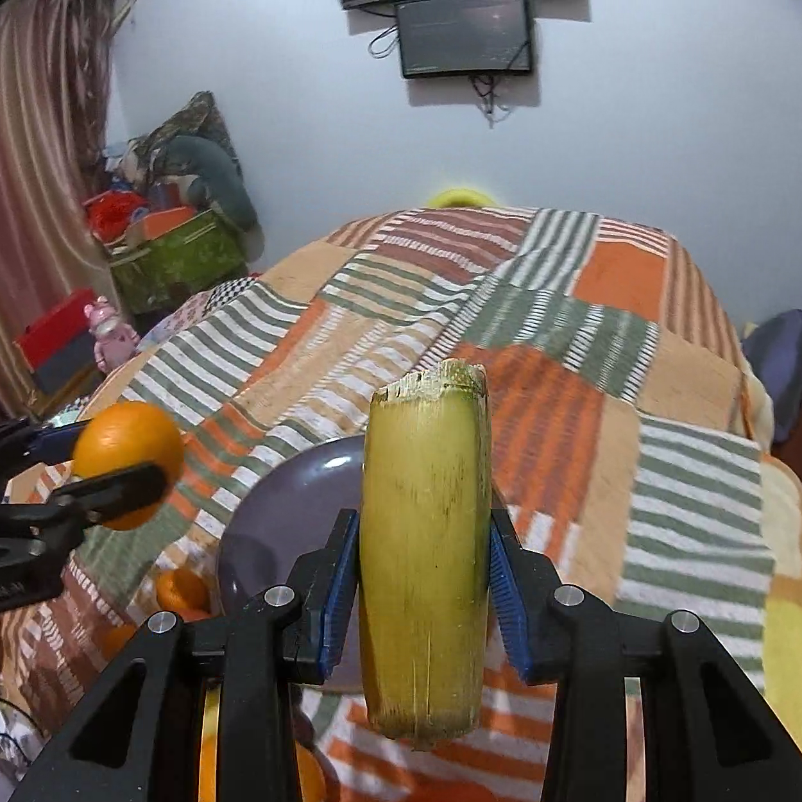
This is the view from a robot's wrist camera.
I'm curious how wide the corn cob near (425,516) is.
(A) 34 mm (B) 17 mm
A
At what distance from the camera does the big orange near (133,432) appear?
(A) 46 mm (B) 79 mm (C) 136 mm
C
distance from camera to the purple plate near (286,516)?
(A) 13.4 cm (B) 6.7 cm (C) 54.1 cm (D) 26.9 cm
D
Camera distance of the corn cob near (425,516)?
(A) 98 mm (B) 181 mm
A
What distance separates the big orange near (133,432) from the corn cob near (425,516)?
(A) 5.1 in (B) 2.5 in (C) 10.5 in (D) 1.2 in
A
